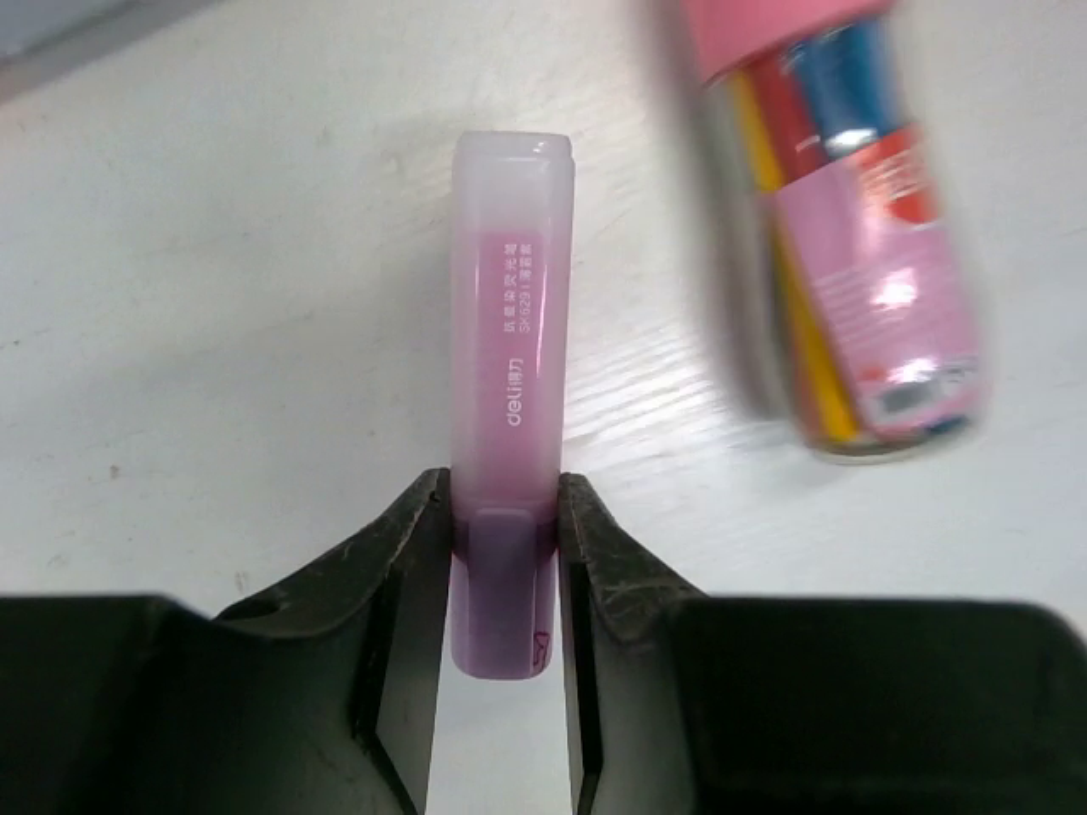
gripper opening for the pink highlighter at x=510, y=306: 0.9 inches
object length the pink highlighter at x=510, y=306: 4.5 inches
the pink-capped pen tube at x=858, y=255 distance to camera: 5.6 inches
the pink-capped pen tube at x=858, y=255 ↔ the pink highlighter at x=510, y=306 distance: 3.0 inches
